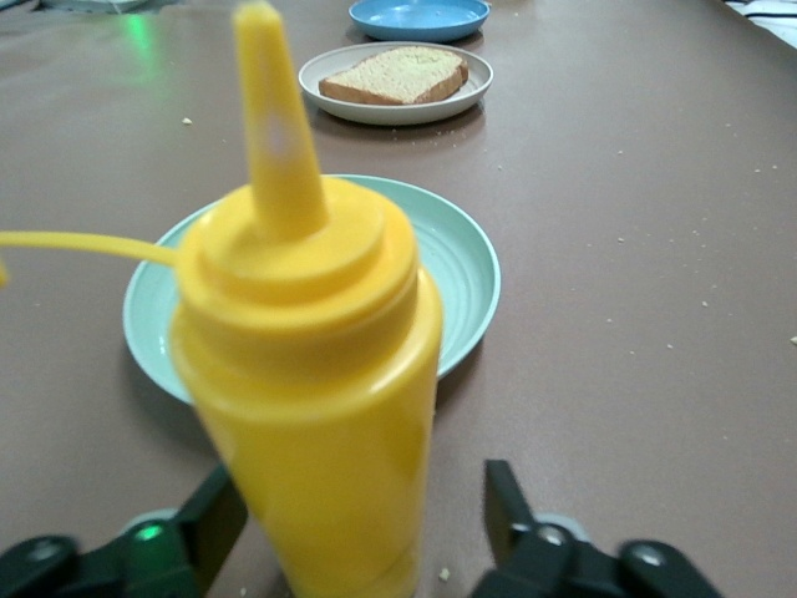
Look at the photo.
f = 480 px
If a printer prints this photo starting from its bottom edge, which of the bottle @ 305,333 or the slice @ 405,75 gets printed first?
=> the bottle
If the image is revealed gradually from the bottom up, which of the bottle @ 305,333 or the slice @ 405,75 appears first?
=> the bottle
